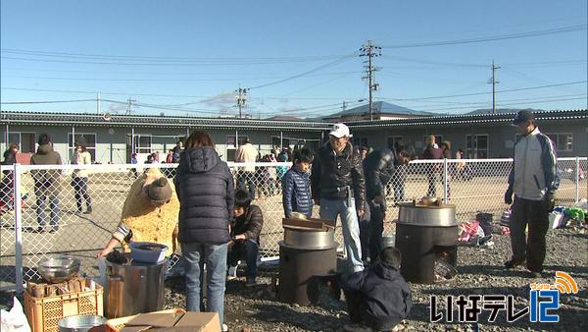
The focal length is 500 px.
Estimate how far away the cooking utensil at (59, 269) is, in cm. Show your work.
Edge pixels: (38, 272), (80, 262)
Physical span ≈ 34.2 cm
Apparent span = √((80 - 38)² + (272 - 262)²) = 43 px
Distance = focal length · physical span / apparent span = 500 · 34.2 / 43 = 397.7 cm
